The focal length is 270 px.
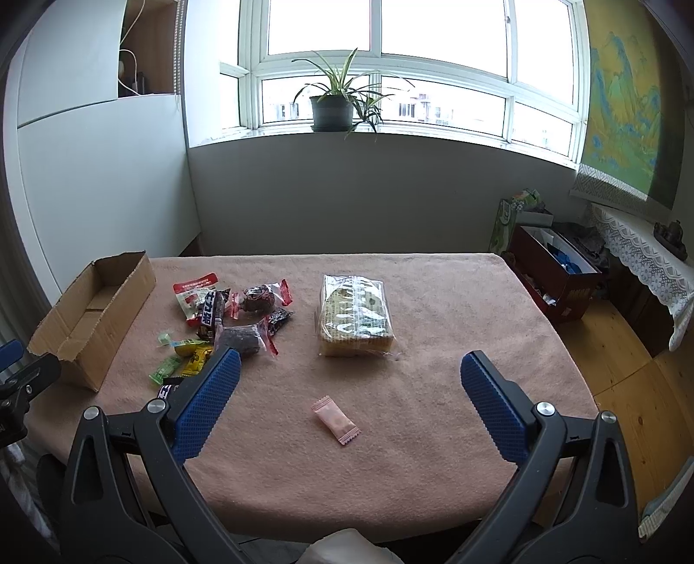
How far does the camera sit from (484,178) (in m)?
0.789

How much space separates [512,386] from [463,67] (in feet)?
5.795

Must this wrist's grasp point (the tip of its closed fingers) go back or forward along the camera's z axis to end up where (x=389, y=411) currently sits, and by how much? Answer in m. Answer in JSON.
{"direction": "forward", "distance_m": 0.097}

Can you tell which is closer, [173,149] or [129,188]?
[129,188]

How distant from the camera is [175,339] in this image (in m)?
0.291

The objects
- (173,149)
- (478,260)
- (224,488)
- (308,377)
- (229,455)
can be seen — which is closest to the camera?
(224,488)

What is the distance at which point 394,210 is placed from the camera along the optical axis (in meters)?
0.853

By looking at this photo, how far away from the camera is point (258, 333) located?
0.282 metres

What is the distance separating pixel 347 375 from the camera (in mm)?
263

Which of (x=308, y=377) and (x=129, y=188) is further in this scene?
(x=129, y=188)

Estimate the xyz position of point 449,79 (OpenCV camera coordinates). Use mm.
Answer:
(579, -1121, 1154)

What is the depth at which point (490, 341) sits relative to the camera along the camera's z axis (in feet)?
0.968

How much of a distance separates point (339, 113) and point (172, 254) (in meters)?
0.663

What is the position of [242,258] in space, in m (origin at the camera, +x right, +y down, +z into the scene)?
(-0.192, -0.029, 0.458)

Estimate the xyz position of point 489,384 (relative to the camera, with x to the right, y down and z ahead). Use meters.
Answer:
(0.049, 0.038, 0.078)

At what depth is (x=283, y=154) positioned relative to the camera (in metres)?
0.744

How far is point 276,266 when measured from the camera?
17.15 inches

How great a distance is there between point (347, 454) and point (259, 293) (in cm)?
22.4

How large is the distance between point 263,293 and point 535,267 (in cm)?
75.6

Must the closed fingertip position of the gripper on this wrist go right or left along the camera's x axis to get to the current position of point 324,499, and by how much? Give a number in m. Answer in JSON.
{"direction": "left", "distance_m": 0.020}

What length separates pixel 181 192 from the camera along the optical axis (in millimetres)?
716

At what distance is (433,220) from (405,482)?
83.0cm

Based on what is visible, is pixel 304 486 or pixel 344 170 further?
pixel 344 170

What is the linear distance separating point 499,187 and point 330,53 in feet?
3.733

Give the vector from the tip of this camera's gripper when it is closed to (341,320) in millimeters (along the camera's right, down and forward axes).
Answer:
(-8, 13, 155)

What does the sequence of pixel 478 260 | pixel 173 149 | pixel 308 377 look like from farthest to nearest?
1. pixel 173 149
2. pixel 478 260
3. pixel 308 377

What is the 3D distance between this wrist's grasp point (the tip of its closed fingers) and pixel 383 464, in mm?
137
